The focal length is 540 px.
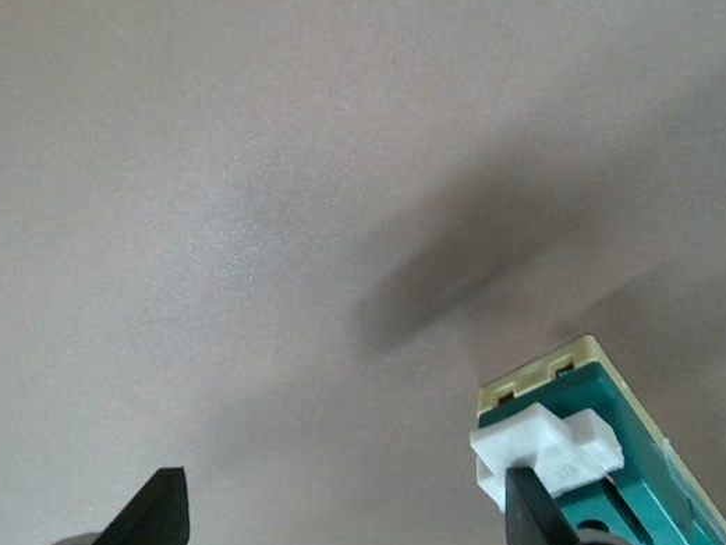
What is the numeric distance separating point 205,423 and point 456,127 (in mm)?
163

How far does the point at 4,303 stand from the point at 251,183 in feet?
0.450

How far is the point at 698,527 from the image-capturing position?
0.510 ft

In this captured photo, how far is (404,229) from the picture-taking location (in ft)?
0.578

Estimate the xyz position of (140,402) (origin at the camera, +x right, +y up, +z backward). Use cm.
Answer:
(-9.8, -5.7, -24.0)

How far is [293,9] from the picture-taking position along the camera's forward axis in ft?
0.524

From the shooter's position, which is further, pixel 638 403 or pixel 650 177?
pixel 638 403

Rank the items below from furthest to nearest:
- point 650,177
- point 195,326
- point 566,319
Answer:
point 195,326 → point 566,319 → point 650,177

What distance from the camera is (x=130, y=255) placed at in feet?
0.690

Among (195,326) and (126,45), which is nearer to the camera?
(126,45)

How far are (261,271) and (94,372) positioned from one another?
0.103 meters

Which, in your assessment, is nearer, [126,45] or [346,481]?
[126,45]

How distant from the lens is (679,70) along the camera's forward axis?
0.139 metres

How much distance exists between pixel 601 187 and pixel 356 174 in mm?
75

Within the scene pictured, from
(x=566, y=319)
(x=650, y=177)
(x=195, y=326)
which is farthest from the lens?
(x=195, y=326)

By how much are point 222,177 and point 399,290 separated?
2.83 inches

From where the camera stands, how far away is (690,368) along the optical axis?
0.552 feet

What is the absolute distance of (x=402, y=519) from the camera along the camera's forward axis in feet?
0.742

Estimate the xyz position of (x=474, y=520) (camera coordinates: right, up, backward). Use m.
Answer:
(0.045, -0.101, -0.216)

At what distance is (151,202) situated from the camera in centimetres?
19.9

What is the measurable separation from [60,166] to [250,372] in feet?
0.344

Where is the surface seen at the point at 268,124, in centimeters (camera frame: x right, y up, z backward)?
(-3.0, 4.8, -17.5)

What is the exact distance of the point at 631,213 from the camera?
155 millimetres
